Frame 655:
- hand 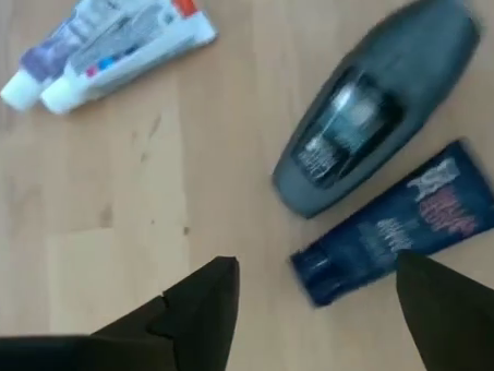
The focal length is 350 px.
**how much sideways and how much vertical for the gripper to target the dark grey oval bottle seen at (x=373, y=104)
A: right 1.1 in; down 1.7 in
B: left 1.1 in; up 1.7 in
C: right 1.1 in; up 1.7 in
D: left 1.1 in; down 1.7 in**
C

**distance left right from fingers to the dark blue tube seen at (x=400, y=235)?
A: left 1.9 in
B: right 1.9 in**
B

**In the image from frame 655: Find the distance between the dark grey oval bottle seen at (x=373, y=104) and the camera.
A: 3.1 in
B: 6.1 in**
B

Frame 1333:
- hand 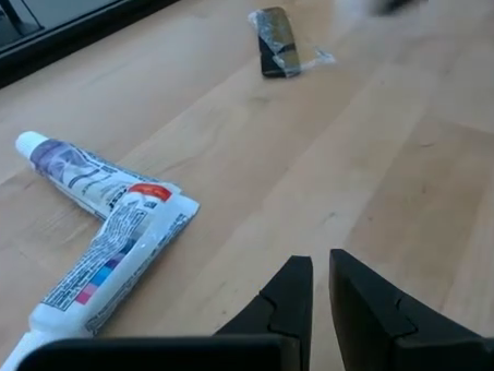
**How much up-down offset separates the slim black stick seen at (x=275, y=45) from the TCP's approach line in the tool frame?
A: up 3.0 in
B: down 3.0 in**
A

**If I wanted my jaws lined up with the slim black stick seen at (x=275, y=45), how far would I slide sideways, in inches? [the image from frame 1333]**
Left 0.7 in.

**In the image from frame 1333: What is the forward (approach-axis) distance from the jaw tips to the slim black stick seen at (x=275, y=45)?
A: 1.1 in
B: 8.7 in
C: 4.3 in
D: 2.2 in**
B

